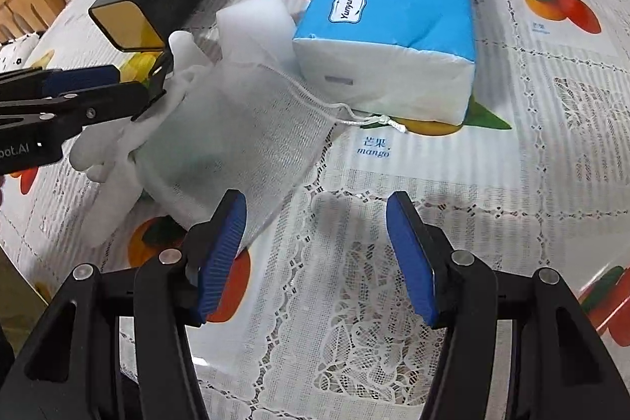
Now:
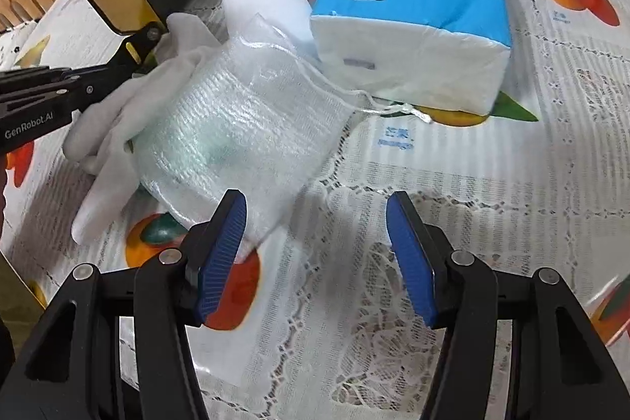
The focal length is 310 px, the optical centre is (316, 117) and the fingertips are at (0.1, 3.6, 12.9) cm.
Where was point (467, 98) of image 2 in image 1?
[440, 109]
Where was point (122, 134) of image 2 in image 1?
[125, 146]
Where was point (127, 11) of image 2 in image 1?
[129, 30]
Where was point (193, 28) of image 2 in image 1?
[190, 47]
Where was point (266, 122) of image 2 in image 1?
[256, 134]
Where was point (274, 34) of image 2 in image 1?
[263, 54]
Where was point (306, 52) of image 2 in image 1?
[291, 70]
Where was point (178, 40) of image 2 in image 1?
[177, 59]
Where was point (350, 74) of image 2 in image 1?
[331, 89]
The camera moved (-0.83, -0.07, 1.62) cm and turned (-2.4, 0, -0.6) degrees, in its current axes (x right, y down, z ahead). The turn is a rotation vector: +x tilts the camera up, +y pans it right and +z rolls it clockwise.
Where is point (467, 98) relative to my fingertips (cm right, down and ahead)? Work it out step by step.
In image 1: (440, 109)
Lens distortion: too large to triangulate
Depth by eye ≈ 13.8 cm
Right of the camera ≈ 7.4 cm
Down from the camera ≈ -1.0 cm
Offset = (right, down, depth) - fingertips = (7.4, -1.0, 13.8) - (0.1, 3.6, 12.9) = (7.3, -4.6, 0.9) cm
Is that point where the fingertips would close? no
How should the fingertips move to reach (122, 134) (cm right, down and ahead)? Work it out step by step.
In image 1: (125, 146)
Lens distortion: too large to triangulate
Depth by eye ≈ 14.4 cm
Right of the camera ≈ -10.5 cm
Down from the camera ≈ 0.9 cm
Offset = (right, down, depth) - fingertips = (-10.5, 0.9, 14.4) - (0.1, 3.6, 12.9) = (-10.6, -2.7, 1.5) cm
Is that point where the fingertips would close? no
